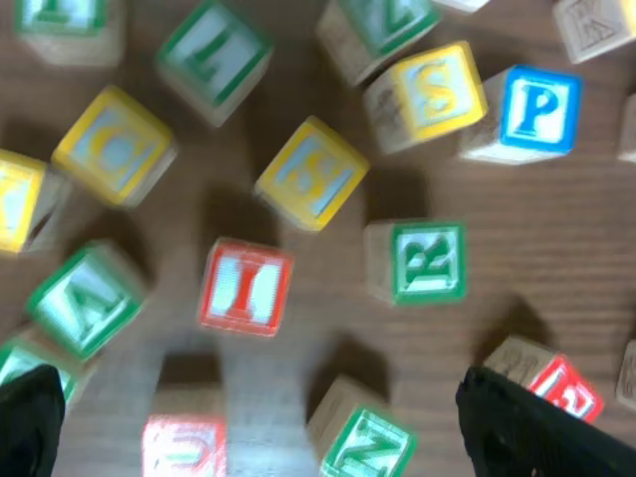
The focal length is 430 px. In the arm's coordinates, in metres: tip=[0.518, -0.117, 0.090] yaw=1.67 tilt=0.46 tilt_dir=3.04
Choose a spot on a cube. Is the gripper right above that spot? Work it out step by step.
Cube: pixel (117, 150)
Where the gripper would land: (237, 330)
Offset right in the image ≈ -0.044 m
Offset up in the image ≈ 0.065 m
Image right, in the arm's axes = (cos(yaw), sin(yaw)) = (cos(1.67), sin(1.67)) = (-0.099, 0.995)
Image up, in the arm's axes = (-sin(yaw), cos(yaw)) = (-0.995, -0.099)
Move = offset right × image right + offset up × image up = -0.044 × (-0.099, 0.995) + 0.065 × (-0.995, -0.099) = (-0.060, -0.050) m
Goal = tip + move = (0.518, -0.117) + (-0.060, -0.050) = (0.458, -0.167) m
Distance to move = √((-0.060)² + (-0.050)²) = 0.078 m
Lined up (within 0.02 m)? 0.078 ≥ 0.02, so no
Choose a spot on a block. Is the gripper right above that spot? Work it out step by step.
Block: pixel (309, 180)
Where the gripper would land: (237, 330)
Offset right in the image ≈ 0.026 m
Offset up in the image ≈ 0.056 m
Image right, in the arm's axes = (cos(yaw), sin(yaw)) = (cos(1.67), sin(1.67)) = (-0.099, 0.995)
Image up, in the arm's axes = (-sin(yaw), cos(yaw)) = (-0.995, -0.099)
Move = offset right × image right + offset up × image up = 0.026 × (-0.099, 0.995) + 0.056 × (-0.995, -0.099) = (-0.058, 0.020) m
Goal = tip + move = (0.518, -0.117) + (-0.058, 0.020) = (0.460, -0.097) m
Distance to move = √((-0.058)² + 0.020²) = 0.061 m
Lined up (within 0.02 m)? 0.061 ≥ 0.02, so no
